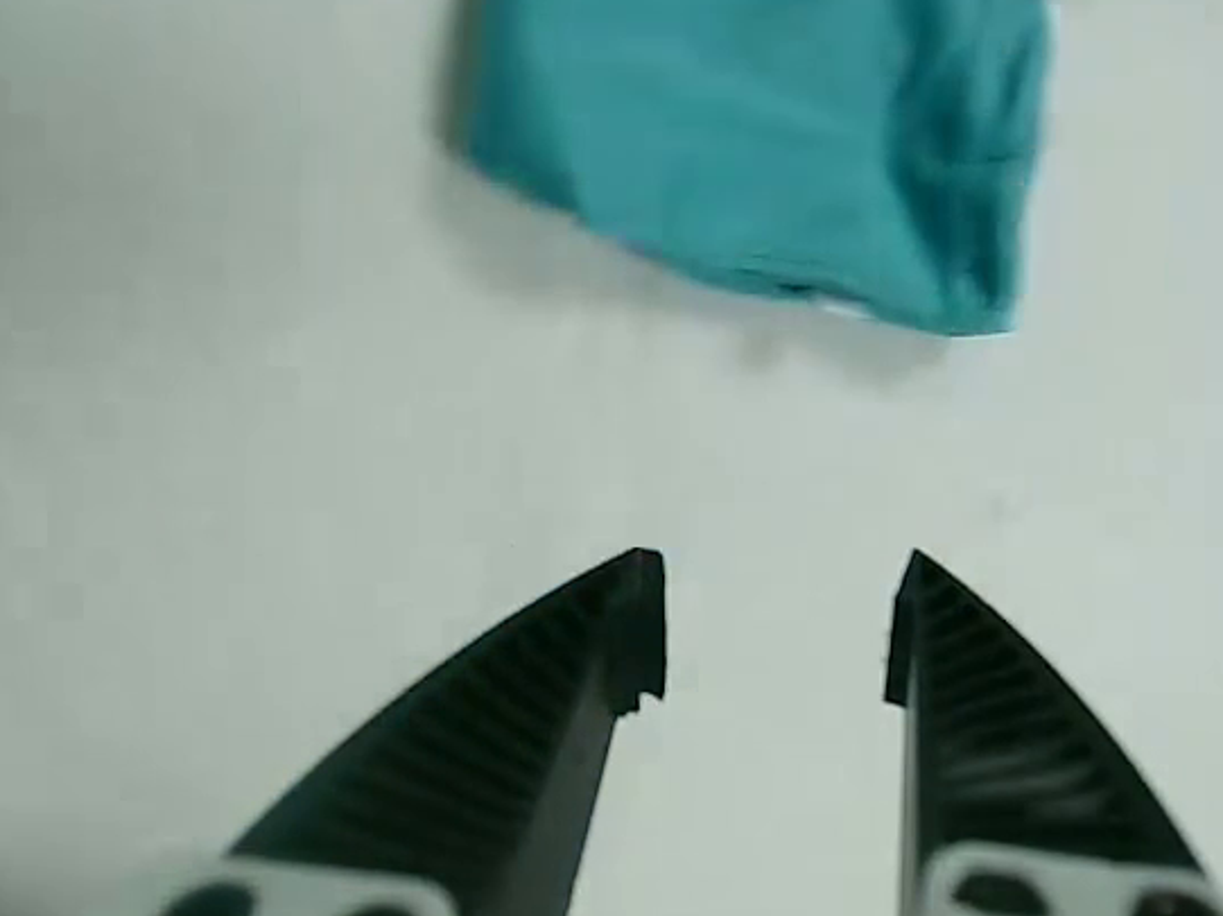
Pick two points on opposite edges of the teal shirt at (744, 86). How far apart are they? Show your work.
Physical size ≈ 16.9 cm
Edge pixels: (455, 47), (1040, 127)
Size in the image = √((1040 − 455)² + (127 − 47)²) = 590 px
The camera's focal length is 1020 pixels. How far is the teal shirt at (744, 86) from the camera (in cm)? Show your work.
Depth = focal length × physical size ÷ size in the image = 1020 × 16.9 ÷ 590 = 29.2 cm
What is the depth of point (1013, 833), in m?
0.084
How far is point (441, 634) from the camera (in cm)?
29.3
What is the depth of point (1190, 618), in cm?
35.1
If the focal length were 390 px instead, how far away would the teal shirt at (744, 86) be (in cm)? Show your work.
Depth = focal length × physical size ÷ size in the image = 390 × 16.9 ÷ 590 = 11.2 cm
